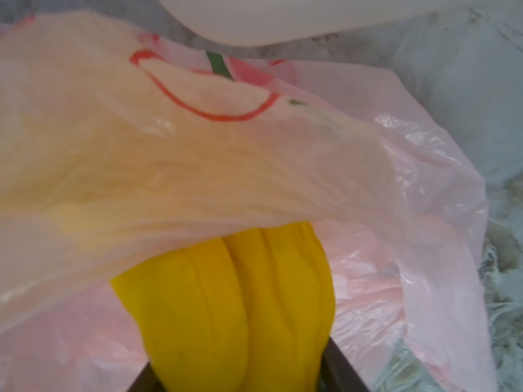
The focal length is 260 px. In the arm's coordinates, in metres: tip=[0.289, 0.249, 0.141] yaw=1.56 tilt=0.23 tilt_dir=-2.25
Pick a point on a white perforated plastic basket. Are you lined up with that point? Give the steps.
White perforated plastic basket: pixel (243, 0)
Where the gripper would land: (278, 208)
Gap right in the image: about -0.006 m
Gap up in the image: about 0.104 m
Image right, in the arm's axes = (cos(yaw), sin(yaw)) = (cos(1.56), sin(1.56)) = (0.011, 1.000)
Image up, in the arm's axes = (-sin(yaw), cos(yaw)) = (-1.000, 0.011)
Move = gap right * image right + gap up * image up = -0.006 * (0.011, 1.000) + 0.104 * (-1.000, 0.011) = (-0.104, -0.005) m
New position = tip + move = (0.289, 0.249) + (-0.104, -0.005) = (0.185, 0.244) m
Length of the move = sqrt((-0.104)^2 + (-0.005)^2) = 0.104 m
Lined up (within 0.02 m)? 0.104 >= 0.02, so no
